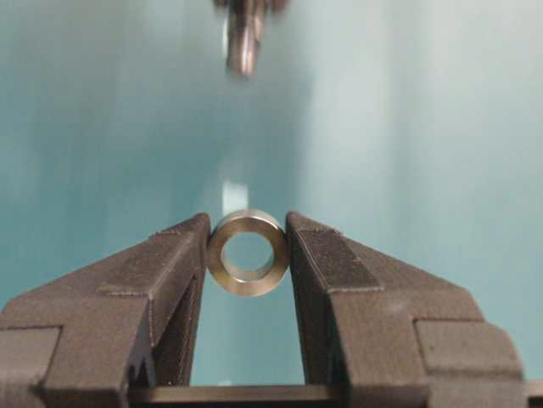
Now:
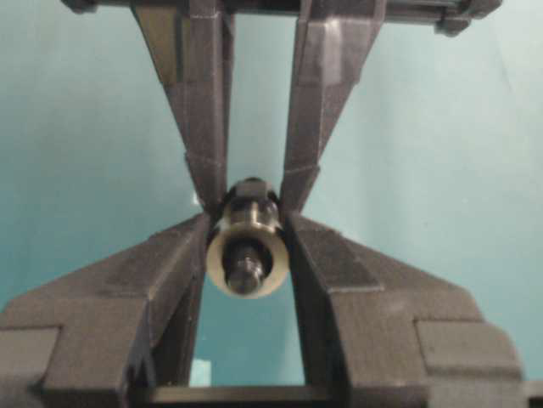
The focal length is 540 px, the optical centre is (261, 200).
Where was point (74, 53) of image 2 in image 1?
out of view
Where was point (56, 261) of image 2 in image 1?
[109, 132]
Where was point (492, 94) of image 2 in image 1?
out of view
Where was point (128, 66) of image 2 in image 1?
out of view
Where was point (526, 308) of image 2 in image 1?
[519, 167]
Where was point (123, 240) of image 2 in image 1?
[164, 114]
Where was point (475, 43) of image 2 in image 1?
out of view
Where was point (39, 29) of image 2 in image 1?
out of view
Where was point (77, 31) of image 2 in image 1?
out of view
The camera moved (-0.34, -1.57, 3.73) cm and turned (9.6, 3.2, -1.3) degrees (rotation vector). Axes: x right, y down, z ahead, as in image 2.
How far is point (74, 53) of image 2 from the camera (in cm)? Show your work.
Same point in image 1: out of view, so can't triangulate
Estimated depth ~ 27.5 cm
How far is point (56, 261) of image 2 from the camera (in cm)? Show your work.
Same point in image 1: (109, 132)
Lens distortion: small
With the camera's turn undone = (109, 132) rotated by (-9.6, -3.2, 1.3) degrees = (78, 219)
Shift in y = 219 - 261 = -42 px
Pixels from centre = 219 - 200 = 19 px
Depth = (focal length * move down - pixels from centre * move ahead) / shift = (540 * (-1.57) - 19 * 3.73) / (-42) = (-847.8 - 70.87) / (-42) = -918.67 / (-42) = 21.9 cm
